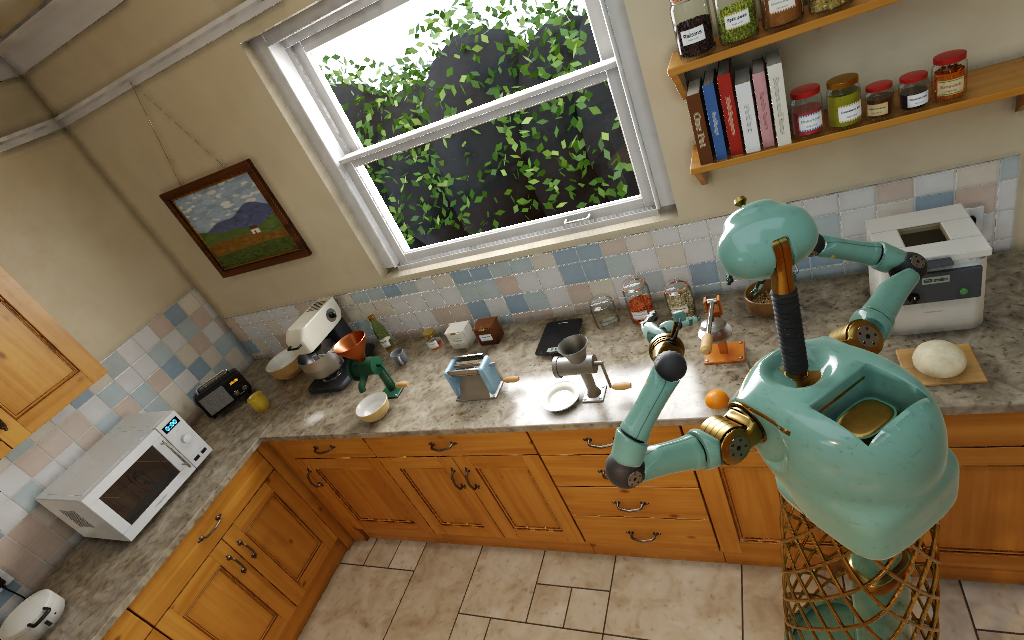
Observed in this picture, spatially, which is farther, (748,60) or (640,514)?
(640,514)

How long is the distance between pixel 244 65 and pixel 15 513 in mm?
2080

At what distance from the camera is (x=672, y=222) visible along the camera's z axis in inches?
78.56

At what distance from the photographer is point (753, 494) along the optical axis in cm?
185.3

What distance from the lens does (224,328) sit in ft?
10.513

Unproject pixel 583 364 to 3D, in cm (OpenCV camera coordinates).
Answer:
(23.6, 14.7, 179.0)

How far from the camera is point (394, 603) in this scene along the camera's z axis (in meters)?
2.632

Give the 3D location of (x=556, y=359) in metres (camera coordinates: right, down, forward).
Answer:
(0.151, 0.134, 1.841)

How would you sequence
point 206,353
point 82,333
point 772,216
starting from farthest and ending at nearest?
point 206,353 > point 82,333 > point 772,216

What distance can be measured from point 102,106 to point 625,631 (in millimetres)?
3192

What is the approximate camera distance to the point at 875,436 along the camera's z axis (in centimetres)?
89.4

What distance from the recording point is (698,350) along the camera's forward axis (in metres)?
1.893

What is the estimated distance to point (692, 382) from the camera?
178.2 cm

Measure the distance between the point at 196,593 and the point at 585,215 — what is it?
2244 millimetres

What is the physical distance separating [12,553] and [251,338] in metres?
1.404

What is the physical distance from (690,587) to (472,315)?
146.7 centimetres

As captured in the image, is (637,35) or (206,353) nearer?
(637,35)

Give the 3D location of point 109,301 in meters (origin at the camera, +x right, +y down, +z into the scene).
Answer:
(-1.993, -0.092, 2.691)

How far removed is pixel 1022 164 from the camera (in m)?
1.567

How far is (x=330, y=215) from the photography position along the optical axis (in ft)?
8.086

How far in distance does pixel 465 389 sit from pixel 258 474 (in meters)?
1.195

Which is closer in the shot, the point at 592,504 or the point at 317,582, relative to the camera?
the point at 592,504

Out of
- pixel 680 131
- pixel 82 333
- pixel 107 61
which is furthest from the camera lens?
pixel 82 333
